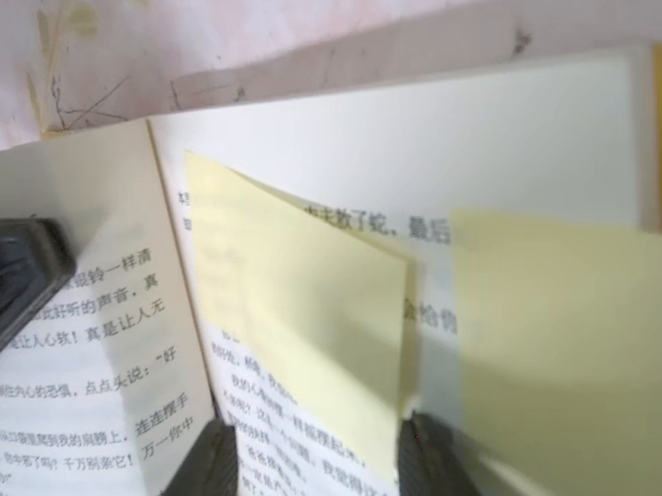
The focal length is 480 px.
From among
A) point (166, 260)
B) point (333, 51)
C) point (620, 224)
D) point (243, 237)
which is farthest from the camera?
point (166, 260)

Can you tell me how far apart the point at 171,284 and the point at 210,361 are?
29 mm

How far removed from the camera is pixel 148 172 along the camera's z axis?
0.462 feet

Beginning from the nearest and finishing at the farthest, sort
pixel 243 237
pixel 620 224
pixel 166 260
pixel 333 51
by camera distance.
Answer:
pixel 620 224, pixel 333 51, pixel 243 237, pixel 166 260

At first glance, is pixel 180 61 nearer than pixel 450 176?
No

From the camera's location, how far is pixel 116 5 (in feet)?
0.506

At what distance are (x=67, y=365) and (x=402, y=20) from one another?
12.7 centimetres

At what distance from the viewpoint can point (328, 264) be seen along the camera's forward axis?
0.358 feet

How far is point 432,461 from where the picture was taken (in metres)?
0.087

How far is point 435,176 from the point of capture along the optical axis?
86 millimetres

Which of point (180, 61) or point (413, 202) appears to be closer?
point (413, 202)

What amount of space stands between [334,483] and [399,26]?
0.356 feet

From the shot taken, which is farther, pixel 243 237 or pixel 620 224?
pixel 243 237

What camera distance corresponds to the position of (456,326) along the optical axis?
3.71 inches

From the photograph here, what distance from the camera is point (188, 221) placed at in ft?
0.474

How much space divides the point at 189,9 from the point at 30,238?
2.77 inches

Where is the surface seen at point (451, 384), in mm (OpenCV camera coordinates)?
(23, 24, 99)

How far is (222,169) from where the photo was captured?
0.124m

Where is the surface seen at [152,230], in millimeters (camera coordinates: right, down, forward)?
(-54, -6, 144)

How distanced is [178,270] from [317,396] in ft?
0.188

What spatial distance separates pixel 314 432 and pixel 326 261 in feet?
0.163

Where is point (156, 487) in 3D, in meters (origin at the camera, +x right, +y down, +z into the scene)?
(-0.053, 0.066, 0.156)

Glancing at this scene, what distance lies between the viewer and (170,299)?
15.2cm
